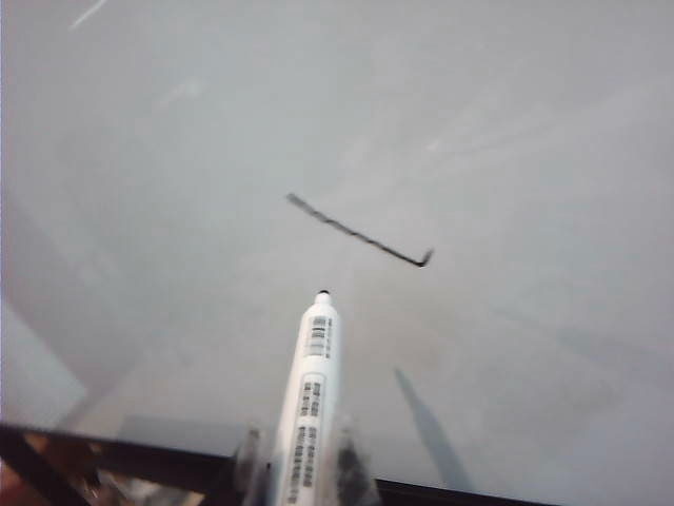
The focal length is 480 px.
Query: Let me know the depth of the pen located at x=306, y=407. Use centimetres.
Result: about 9.9 centimetres
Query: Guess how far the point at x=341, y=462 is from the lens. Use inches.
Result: about 3.4 inches
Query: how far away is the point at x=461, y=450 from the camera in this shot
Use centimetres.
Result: about 28.2 centimetres
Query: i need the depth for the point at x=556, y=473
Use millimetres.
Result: about 254 millimetres
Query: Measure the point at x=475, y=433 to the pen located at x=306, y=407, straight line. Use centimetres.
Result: about 20.0 centimetres
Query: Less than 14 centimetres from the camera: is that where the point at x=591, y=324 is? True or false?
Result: false
